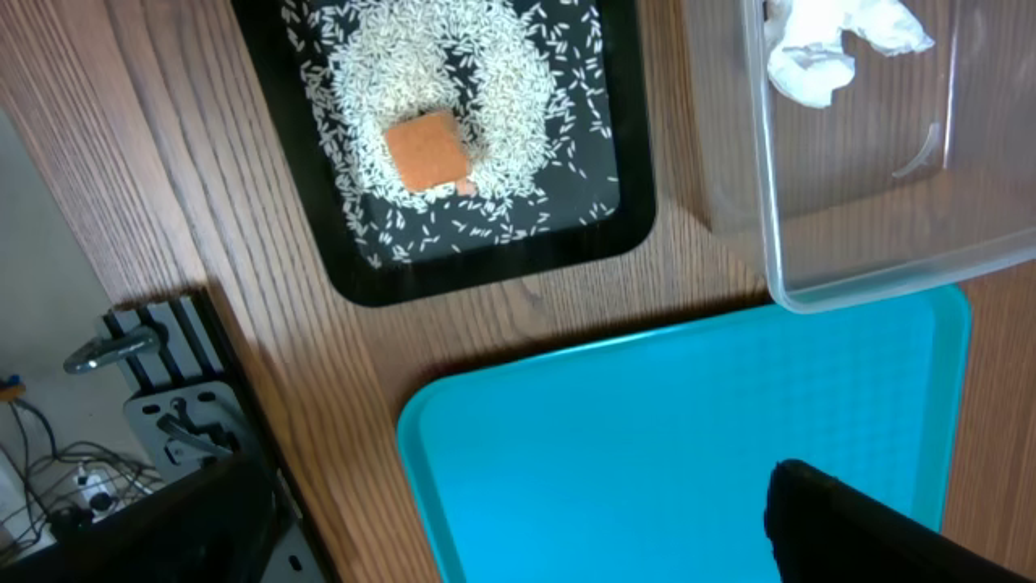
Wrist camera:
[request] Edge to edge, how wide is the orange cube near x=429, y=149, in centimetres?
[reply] 3.6 centimetres
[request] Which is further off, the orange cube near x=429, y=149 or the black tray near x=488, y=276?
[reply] The black tray
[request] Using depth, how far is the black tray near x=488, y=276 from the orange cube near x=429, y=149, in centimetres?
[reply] 8.4 centimetres
